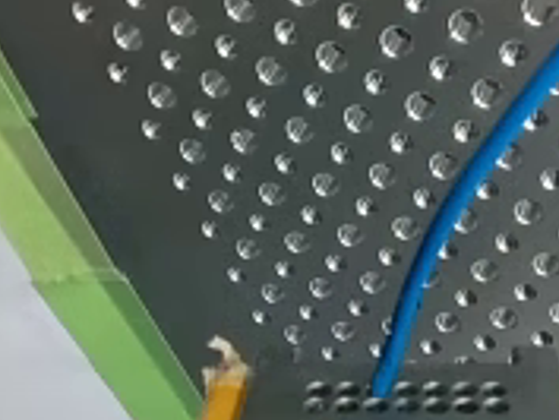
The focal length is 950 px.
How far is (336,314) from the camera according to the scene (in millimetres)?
331

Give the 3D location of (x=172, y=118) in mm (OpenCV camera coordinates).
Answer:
(-33, -28, 304)

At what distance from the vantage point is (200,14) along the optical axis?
27.6cm

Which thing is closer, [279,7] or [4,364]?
[279,7]

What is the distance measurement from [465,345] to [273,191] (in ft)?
0.275

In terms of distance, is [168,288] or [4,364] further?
[4,364]

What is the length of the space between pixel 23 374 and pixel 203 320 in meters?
0.113

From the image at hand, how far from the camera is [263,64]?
0.280 m

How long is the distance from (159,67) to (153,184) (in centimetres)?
4.7

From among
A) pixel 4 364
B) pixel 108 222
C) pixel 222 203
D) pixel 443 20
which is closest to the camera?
pixel 443 20

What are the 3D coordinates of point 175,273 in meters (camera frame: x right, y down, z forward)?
(-0.037, 0.023, 0.349)

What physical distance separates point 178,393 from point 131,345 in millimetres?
29

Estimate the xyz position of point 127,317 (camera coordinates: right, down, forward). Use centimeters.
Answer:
(-5.8, 4.2, 37.5)

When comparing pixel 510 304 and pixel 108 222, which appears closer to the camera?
pixel 510 304

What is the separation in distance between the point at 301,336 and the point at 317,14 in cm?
13.0

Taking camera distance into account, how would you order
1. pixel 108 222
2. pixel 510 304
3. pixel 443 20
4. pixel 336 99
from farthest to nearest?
pixel 108 222
pixel 510 304
pixel 336 99
pixel 443 20

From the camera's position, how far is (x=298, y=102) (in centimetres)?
28.2

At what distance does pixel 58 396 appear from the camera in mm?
429

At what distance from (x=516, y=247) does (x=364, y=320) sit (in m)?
0.067

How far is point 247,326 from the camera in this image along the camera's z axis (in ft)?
1.156

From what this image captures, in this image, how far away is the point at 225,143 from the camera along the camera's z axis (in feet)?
0.990

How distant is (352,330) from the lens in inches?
13.10

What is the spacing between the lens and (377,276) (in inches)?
12.45
